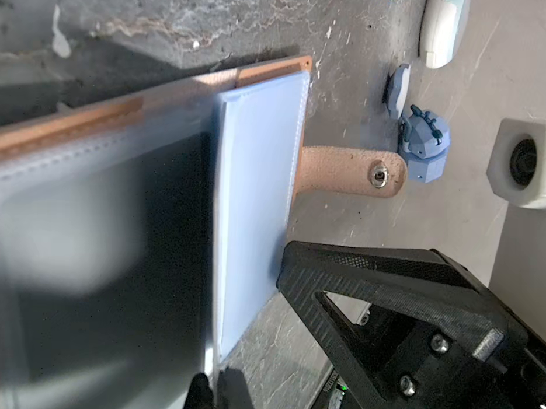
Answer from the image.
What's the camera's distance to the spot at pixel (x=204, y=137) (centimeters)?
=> approximately 10.2 centimeters
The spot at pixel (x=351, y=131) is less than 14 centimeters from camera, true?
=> no
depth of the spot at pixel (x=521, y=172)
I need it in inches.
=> approximately 6.9 inches
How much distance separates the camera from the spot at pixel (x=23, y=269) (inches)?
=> approximately 2.4 inches
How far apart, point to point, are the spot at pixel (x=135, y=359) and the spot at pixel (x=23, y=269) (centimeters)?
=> approximately 4.6 centimeters
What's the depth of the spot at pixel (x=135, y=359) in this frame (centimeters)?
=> approximately 9.7 centimeters
